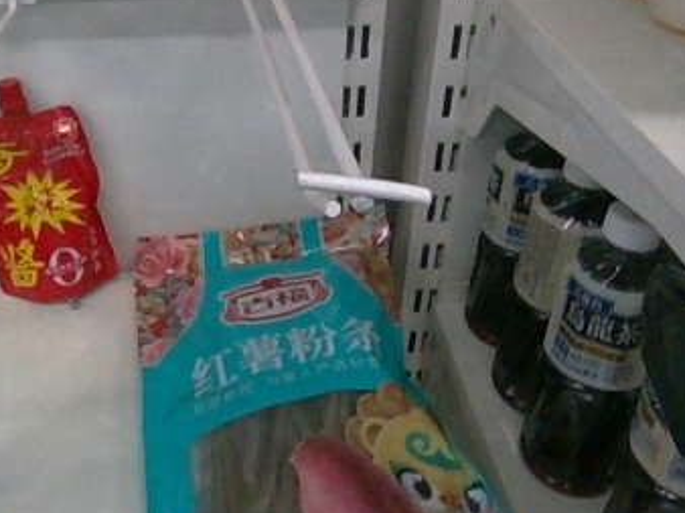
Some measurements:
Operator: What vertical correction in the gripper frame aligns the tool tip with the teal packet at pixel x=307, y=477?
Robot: Down 30.7 centimetres.
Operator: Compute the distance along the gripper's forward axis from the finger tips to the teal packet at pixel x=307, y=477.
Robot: 20.8 centimetres.
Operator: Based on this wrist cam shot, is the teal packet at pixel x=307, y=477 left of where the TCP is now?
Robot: No.
